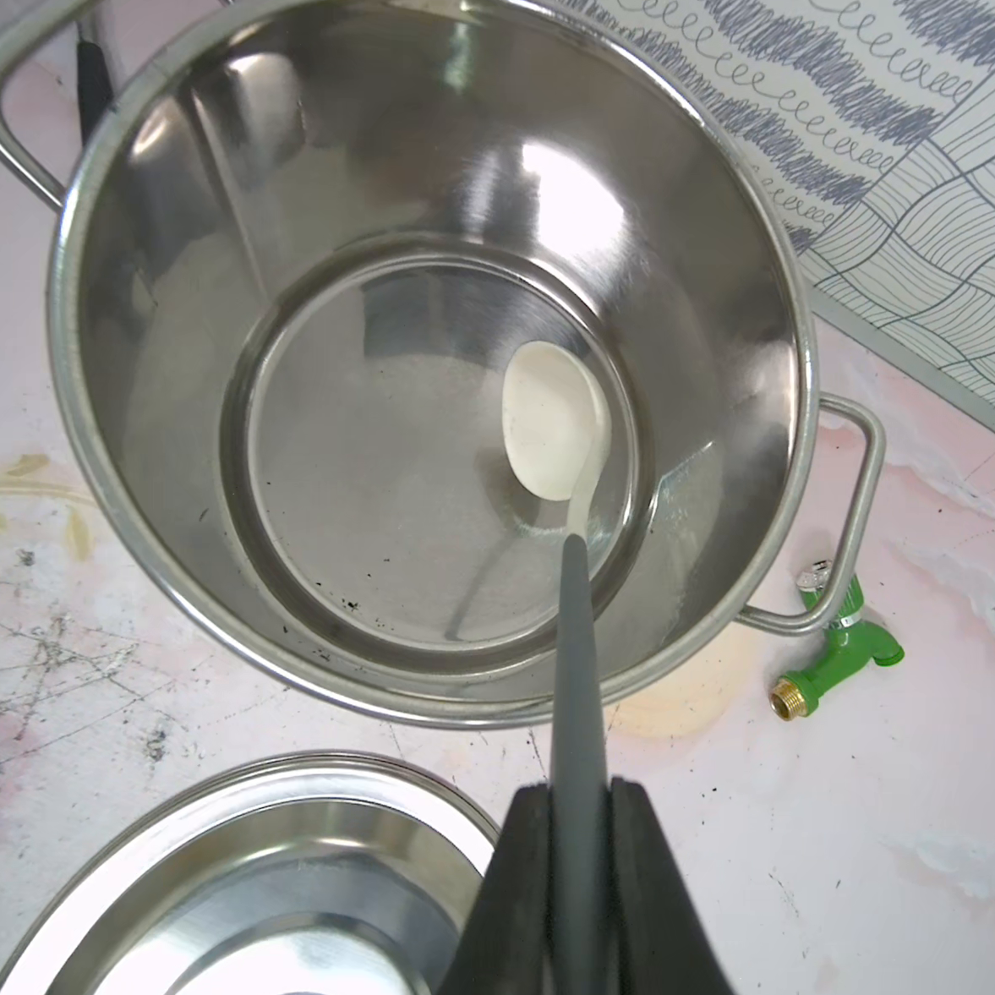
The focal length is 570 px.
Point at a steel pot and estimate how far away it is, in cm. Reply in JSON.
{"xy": [380, 186], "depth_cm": 30.6}
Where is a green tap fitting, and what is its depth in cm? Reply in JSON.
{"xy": [860, 640], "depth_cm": 38.5}
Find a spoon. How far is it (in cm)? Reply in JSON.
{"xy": [555, 407], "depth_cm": 29.0}
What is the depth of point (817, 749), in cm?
38.6
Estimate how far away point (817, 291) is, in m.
0.488
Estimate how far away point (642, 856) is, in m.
0.075
